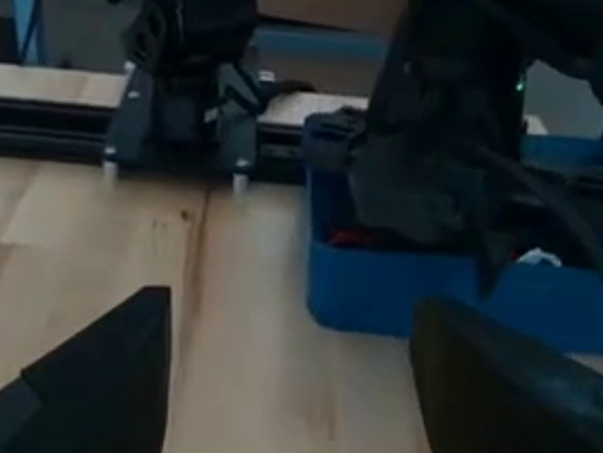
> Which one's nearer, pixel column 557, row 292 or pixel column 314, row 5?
pixel column 557, row 292
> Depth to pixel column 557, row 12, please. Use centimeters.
30.7
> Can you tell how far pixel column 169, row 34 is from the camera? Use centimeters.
52.9
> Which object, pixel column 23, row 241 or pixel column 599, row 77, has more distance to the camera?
pixel column 23, row 241
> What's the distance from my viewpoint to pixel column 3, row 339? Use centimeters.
42.4
